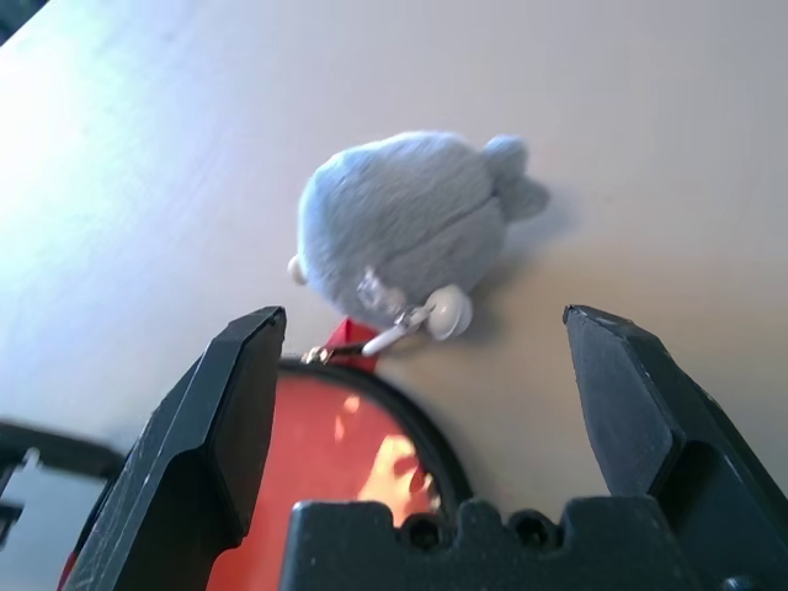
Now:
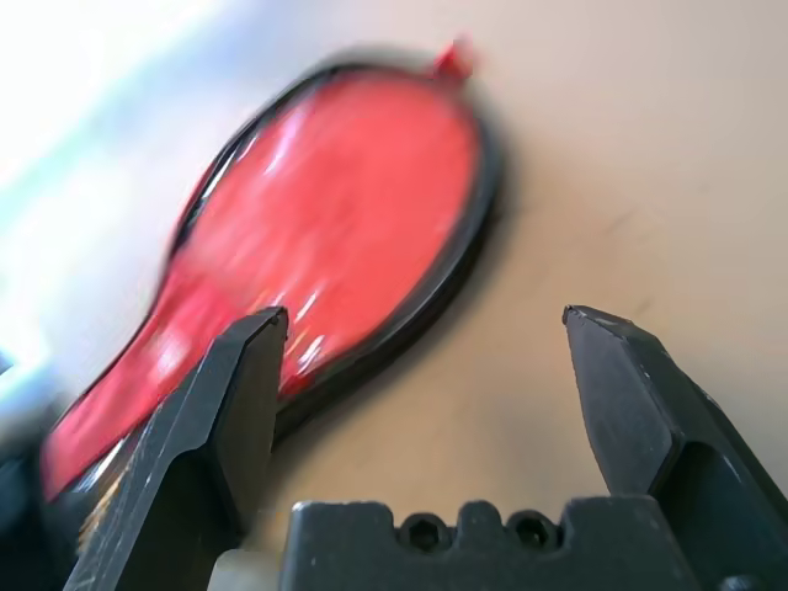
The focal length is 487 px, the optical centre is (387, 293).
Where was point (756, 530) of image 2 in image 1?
on the gripper
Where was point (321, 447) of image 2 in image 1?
out of view
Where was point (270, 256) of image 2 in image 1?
out of view
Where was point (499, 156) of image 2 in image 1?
hidden
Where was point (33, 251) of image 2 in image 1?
out of view
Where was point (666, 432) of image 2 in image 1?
on the gripper
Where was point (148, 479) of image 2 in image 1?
on the gripper
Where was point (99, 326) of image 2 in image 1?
out of view
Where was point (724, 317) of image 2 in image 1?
out of view
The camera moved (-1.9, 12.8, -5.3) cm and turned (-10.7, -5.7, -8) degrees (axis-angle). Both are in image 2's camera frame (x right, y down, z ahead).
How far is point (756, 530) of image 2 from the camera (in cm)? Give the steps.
Same point in image 1: it moves with the camera, so can't triangulate
Depth ≈ 6.3 cm
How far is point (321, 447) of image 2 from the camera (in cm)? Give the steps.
Same point in image 1: out of view, so can't triangulate
Depth ≈ 20.7 cm
